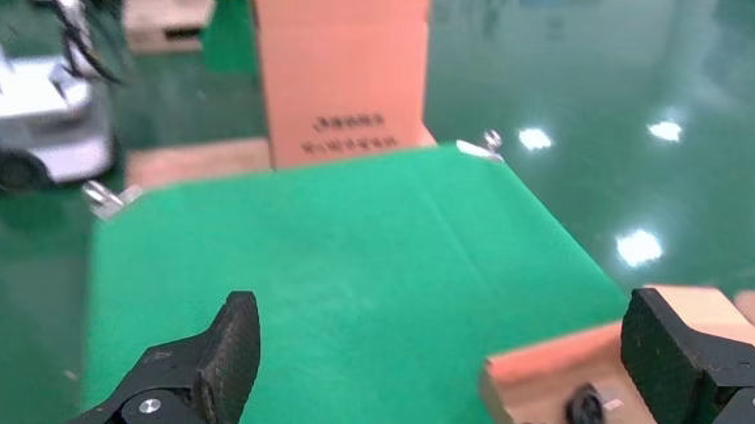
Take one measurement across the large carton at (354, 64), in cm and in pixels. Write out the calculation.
Physical size ≈ 42.6 cm
Endpoints: (259, 64), (427, 64)
Size in pixels = 427 - 259 = 168 px
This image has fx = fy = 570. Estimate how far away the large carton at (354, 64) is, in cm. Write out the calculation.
Depth = focal length * physical size / size in pixels = 570 * 42.6 / 168 = 144.5 cm
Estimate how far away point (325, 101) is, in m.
1.484
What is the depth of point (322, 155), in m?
1.589
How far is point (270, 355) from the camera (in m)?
0.606
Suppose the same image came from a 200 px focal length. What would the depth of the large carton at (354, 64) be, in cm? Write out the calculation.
Depth = focal length * physical size / size in pixels = 200 * 42.6 / 168 = 50.7 cm
